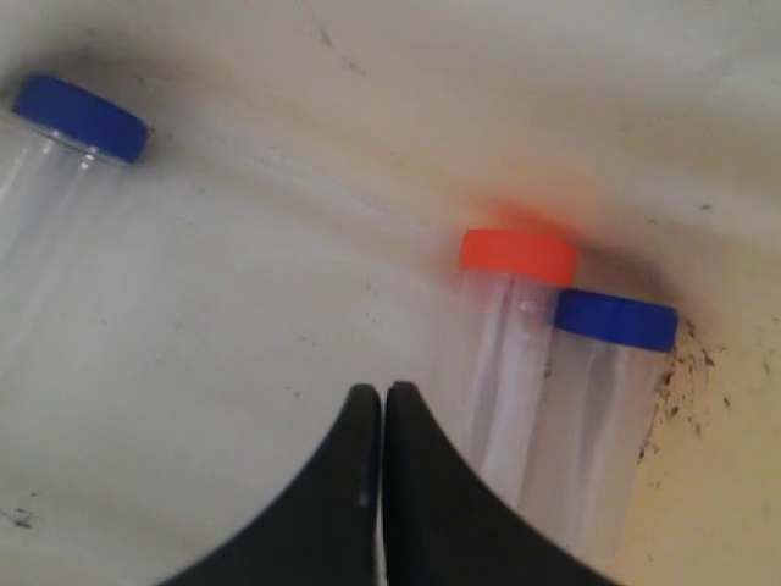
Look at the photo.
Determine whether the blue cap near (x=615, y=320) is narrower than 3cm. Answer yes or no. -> yes
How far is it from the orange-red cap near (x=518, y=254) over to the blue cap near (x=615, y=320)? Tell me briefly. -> Roughly 3.4cm in a straight line.
